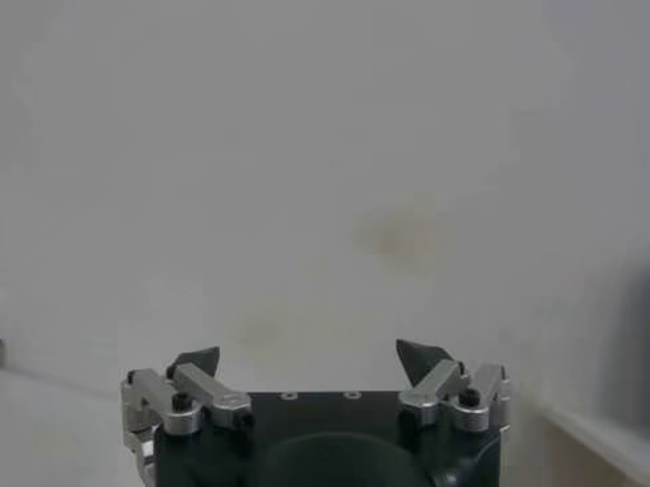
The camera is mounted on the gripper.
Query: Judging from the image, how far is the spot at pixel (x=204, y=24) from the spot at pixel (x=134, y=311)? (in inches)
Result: roughly 16.3 in
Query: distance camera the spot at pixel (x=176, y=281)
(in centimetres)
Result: roughly 59.8 cm
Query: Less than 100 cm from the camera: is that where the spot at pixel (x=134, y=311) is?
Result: yes
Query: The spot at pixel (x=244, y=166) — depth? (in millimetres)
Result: roughly 605 mm
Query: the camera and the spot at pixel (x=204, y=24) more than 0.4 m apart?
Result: yes
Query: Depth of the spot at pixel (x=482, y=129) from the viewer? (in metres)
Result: roughly 0.625 m
